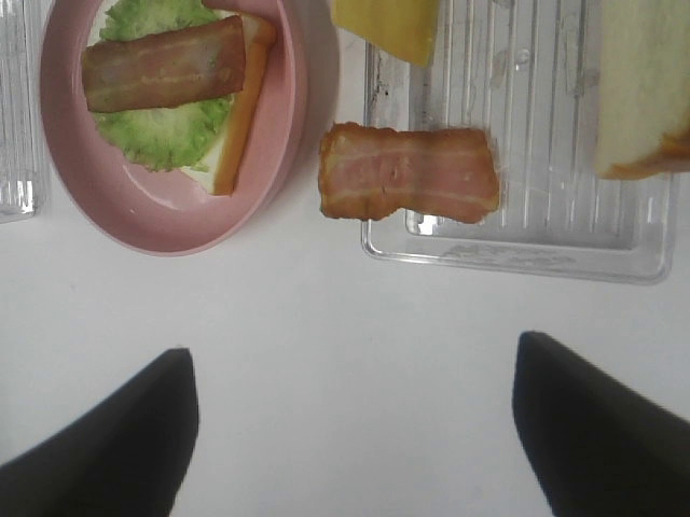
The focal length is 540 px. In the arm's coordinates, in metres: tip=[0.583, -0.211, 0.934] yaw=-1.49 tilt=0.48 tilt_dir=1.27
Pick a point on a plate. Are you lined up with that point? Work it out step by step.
Plate: pixel (156, 212)
Where the gripper would land: (490, 237)
Gap right in the picture ≈ -0.226 m
Gap up in the picture ≈ -0.002 m
Picture right, in the arm's axes = (cos(yaw), sin(yaw)) = (cos(-1.49), sin(-1.49)) = (0.081, -0.997)
Picture up, in the arm's axes = (-sin(yaw), cos(yaw)) = (0.997, 0.081)
Move = gap right · picture right + gap up · picture up = -0.226 · (0.081, -0.997) + (-0.002) · (0.997, 0.081) = (-0.020, 0.225) m
Goal = tip + move = (0.583, -0.211) + (-0.020, 0.225) = (0.563, 0.014) m
Distance to move = √((-0.020)² + 0.225²) = 0.226 m
Lined up (within 0.02 m)? 0.226 ≥ 0.02, so no
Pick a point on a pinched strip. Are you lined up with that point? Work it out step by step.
Pinched strip: pixel (170, 69)
Where the gripper would land: (490, 237)
Gap right in the picture ≈ -0.192 m
Gap up in the picture ≈ 0.090 m
Picture right, in the arm's axes = (cos(yaw), sin(yaw)) = (cos(-1.49), sin(-1.49)) = (0.081, -0.997)
Picture up, in the arm's axes = (-sin(yaw), cos(yaw)) = (0.997, 0.081)
Move = gap right · picture right + gap up · picture up = -0.192 · (0.081, -0.997) + 0.090 · (0.997, 0.081) = (0.074, 0.199) m
Goal = tip + move = (0.583, -0.211) + (0.074, 0.199) = (0.657, -0.012) m
Distance to move = √(0.074² + 0.199²) = 0.212 m
Lined up (within 0.02 m)? 0.212 ≥ 0.02, so no
